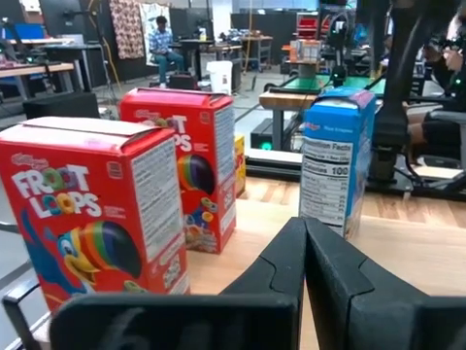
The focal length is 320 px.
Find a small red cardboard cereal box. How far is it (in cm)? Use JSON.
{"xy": [86, 169], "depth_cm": 13.7}
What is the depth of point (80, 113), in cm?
288.3
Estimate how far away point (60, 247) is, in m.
0.16
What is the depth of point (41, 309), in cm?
19.4
